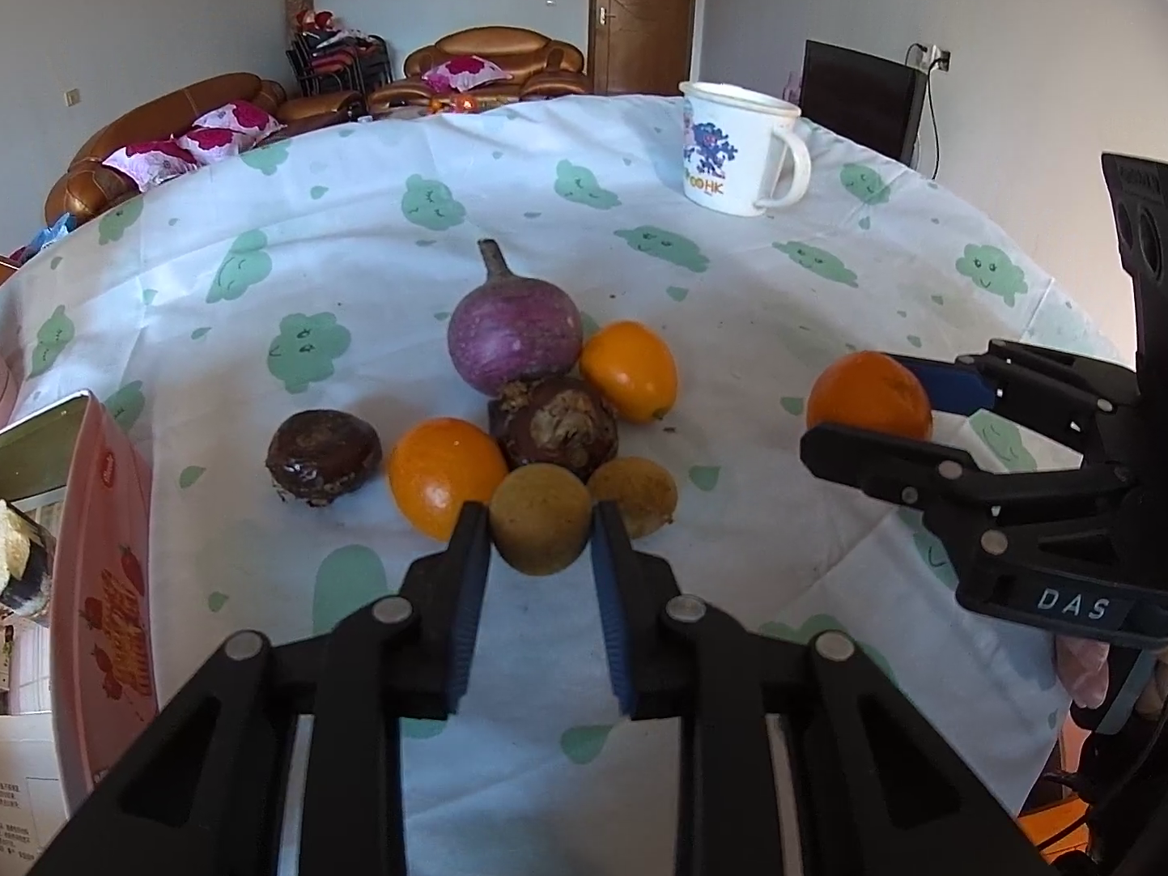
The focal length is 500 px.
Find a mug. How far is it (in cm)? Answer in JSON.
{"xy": [740, 138], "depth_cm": 30.7}
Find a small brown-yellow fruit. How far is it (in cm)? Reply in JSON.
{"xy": [537, 503], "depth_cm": 11.0}
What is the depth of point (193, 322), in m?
0.25
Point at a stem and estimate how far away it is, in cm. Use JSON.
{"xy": [497, 266], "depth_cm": 19.0}
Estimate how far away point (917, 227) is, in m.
0.30
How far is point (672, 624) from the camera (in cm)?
7.4
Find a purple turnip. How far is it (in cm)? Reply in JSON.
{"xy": [515, 329], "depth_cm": 17.1}
